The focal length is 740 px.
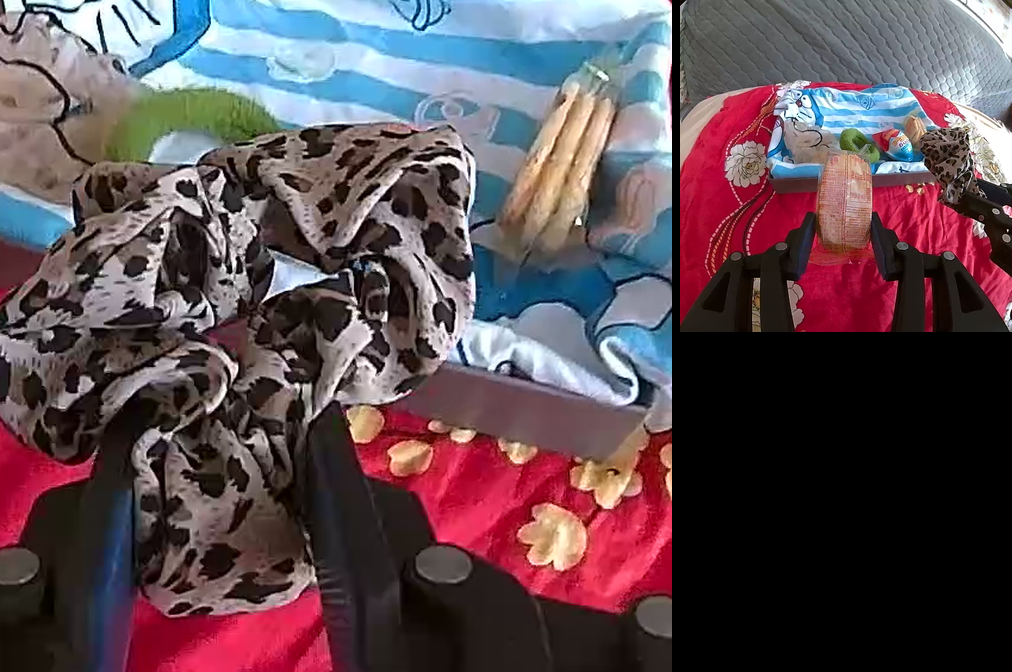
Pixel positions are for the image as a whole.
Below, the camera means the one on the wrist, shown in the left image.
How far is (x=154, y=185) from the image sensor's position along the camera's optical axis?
0.365 feet

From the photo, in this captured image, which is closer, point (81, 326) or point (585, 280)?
point (81, 326)

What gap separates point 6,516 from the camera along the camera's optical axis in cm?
21.3

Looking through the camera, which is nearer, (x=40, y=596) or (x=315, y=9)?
(x=40, y=596)

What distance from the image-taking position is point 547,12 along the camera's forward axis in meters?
0.309

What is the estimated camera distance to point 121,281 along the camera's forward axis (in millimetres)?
100

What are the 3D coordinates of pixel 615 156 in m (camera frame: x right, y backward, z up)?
(0.103, -0.248, 0.062)

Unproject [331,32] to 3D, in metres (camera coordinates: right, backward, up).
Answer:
(0.001, -0.348, 0.153)

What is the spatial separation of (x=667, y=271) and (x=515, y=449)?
0.076 meters

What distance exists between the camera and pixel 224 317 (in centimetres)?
11.2

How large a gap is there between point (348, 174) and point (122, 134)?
14.8cm

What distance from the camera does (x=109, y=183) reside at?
0.119m

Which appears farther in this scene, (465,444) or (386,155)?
(465,444)

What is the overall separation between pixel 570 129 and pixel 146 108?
155 mm

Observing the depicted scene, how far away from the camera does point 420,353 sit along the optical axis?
0.123m

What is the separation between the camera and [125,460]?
9.6 centimetres

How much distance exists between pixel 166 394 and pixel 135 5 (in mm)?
312
